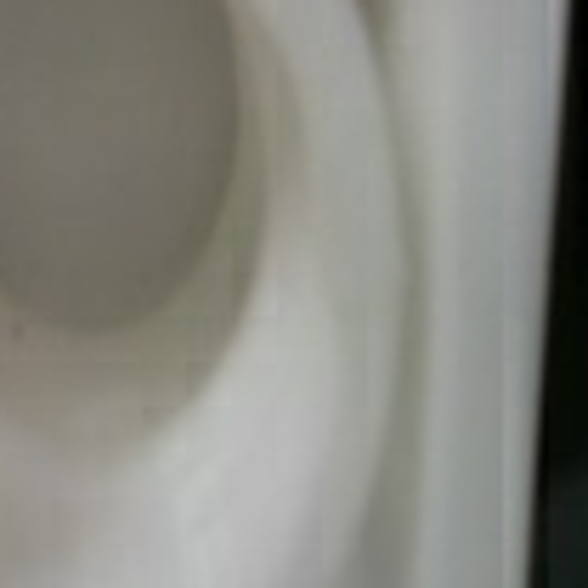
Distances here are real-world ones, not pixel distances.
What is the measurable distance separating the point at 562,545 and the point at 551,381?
0.041 ft

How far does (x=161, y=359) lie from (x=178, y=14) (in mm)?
16

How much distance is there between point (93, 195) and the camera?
74 mm

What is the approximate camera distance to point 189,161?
75mm

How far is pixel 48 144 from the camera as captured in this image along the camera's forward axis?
0.237ft

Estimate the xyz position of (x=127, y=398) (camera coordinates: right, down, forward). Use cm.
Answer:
(-1.3, 0.5, 7.2)

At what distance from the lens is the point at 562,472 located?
0.096 m

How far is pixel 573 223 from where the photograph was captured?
0.291 ft

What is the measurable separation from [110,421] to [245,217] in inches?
0.56

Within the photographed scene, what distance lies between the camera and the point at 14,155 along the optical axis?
0.072m

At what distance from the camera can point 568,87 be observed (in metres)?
0.085

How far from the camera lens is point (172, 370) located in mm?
73

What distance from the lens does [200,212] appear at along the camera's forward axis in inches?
3.00

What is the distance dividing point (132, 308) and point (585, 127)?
0.044 meters

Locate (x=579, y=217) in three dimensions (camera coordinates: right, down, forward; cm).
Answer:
(2.9, -0.4, 8.9)

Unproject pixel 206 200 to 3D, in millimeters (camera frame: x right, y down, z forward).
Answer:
(-7, -4, 76)
